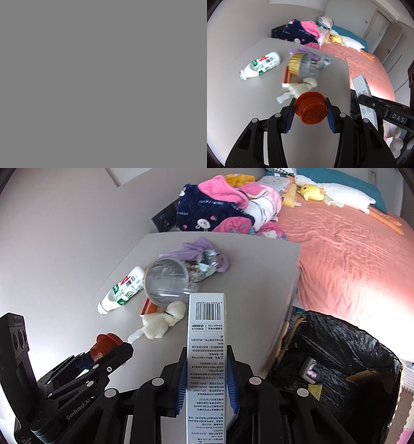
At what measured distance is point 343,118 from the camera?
7.0cm

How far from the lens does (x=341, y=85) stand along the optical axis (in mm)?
266

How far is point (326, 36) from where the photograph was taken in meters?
1.178

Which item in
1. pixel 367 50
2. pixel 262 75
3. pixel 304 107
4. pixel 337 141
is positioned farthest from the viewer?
pixel 367 50

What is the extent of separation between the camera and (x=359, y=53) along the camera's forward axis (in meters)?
1.246

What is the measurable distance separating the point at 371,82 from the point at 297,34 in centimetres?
100.0

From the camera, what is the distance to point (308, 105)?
0.281 feet

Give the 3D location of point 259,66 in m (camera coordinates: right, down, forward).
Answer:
(-0.150, -0.047, 0.197)

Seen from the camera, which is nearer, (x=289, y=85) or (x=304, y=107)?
(x=304, y=107)

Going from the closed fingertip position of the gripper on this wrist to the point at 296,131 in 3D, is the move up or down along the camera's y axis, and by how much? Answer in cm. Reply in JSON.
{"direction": "down", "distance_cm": 7.5}

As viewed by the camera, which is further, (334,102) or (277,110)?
(334,102)

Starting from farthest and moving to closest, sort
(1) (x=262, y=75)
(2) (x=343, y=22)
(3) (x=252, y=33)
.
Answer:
(2) (x=343, y=22) → (3) (x=252, y=33) → (1) (x=262, y=75)

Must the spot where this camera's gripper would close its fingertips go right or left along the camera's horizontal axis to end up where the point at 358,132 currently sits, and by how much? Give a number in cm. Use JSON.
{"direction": "right", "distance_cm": 4.7}

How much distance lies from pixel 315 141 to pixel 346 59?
1.041m

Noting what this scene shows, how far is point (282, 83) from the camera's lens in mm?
197

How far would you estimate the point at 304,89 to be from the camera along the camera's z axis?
19.1cm

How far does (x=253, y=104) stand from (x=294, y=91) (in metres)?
0.114

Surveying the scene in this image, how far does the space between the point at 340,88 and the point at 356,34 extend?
9.861ft

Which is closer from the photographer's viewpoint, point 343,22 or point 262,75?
point 262,75

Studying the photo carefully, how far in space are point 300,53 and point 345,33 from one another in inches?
69.16

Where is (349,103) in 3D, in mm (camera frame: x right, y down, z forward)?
(126, 68, 229)

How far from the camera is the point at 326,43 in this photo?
1090 mm

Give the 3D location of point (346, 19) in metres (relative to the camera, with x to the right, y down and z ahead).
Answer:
(1.213, -2.105, 1.829)

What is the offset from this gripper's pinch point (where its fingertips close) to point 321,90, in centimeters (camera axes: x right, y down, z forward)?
(3.2, -1.1, 10.4)

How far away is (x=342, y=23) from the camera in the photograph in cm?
200.8

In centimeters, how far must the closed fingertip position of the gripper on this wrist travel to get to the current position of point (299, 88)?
6.9

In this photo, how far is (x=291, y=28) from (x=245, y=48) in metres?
0.324
